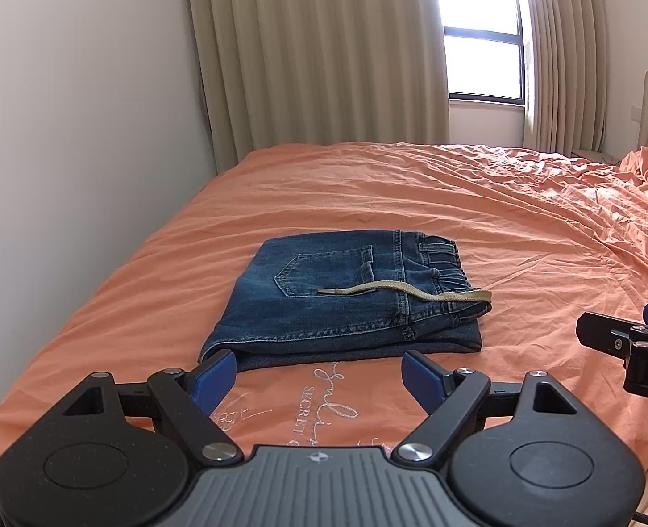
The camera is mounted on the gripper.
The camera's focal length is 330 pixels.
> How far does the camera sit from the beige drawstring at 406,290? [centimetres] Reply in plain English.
The beige drawstring at 406,290 appears at a camera distance of 38.3 centimetres.
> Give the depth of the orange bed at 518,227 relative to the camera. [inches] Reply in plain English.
The orange bed at 518,227 is at a depth of 24.1 inches.
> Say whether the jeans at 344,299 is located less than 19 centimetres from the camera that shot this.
No.
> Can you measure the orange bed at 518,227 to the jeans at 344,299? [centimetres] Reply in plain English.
As the crow flies, the orange bed at 518,227 to the jeans at 344,299 is 45.9 centimetres.
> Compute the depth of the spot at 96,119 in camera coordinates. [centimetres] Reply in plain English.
In camera coordinates, the spot at 96,119 has a depth of 92.1 centimetres.
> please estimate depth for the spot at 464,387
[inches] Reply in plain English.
From the lens, the spot at 464,387 is about 3.4 inches away.
